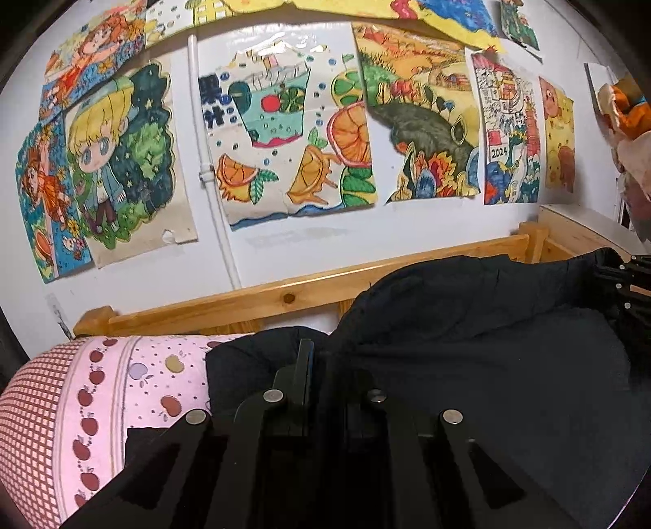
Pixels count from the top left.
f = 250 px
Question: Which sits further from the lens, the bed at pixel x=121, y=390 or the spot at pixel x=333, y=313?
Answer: The spot at pixel x=333, y=313.

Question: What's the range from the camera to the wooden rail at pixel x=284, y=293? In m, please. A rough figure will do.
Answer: 0.40 meters.

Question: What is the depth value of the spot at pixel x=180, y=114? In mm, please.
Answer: 281 millimeters.

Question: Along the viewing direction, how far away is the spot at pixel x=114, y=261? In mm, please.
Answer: 364 millimeters.

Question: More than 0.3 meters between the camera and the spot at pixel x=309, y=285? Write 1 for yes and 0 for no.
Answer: 1

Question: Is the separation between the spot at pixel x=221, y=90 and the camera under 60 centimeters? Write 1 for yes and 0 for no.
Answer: 1

